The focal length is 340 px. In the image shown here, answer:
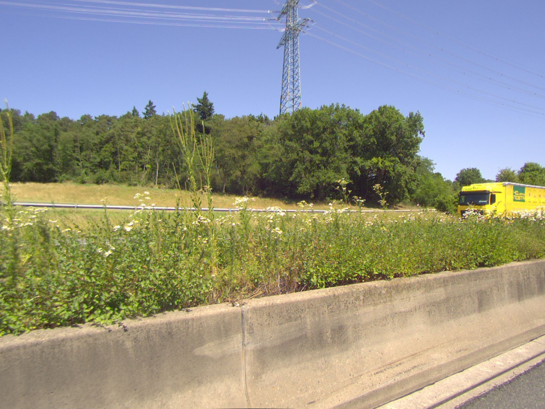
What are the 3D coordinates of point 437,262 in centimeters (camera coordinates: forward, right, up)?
(381, 183, -62)

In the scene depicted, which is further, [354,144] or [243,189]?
[243,189]

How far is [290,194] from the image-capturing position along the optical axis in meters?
70.7

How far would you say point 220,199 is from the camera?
63.3m

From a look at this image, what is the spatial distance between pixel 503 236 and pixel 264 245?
3.61m

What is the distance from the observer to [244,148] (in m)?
71.2

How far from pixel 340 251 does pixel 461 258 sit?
1.80 m

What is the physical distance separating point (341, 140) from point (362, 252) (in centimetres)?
5870

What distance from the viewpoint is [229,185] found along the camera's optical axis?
75578 millimetres

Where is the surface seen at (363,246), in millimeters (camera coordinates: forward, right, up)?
(3476, 931, -414)

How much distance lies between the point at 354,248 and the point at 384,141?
63744mm

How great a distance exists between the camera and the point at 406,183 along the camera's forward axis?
60.0 meters

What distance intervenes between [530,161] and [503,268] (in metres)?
98.2

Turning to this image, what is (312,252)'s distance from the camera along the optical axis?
10.8ft

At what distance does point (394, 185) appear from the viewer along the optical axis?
64.1m

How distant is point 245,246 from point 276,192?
68809mm

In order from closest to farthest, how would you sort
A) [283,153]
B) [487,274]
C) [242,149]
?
[487,274] → [283,153] → [242,149]

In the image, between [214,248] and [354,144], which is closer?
[214,248]

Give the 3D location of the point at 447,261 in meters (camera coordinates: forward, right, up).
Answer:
(3.94, 2.01, -0.63)

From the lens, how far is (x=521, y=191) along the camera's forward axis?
3133cm

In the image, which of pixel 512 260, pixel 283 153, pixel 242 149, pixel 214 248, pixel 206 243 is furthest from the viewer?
pixel 242 149

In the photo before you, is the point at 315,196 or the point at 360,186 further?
the point at 360,186

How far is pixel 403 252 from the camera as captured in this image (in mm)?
3615
